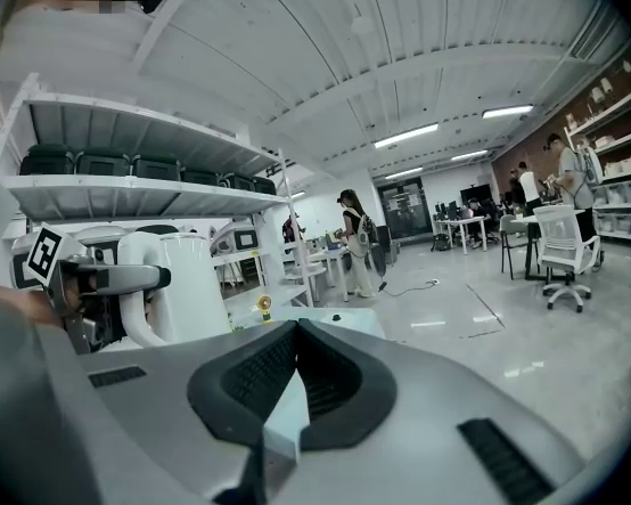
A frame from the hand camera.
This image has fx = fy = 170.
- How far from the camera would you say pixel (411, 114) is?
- Estimated at 245.1 centimetres.
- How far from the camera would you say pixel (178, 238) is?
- Estimated at 21.7 centimetres.
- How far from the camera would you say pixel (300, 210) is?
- Estimated at 532.8 centimetres.
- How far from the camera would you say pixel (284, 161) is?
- Estimated at 160.2 centimetres.
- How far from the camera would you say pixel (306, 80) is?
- Estimated at 153.6 centimetres.
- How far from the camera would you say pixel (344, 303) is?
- Estimated at 252.4 centimetres.
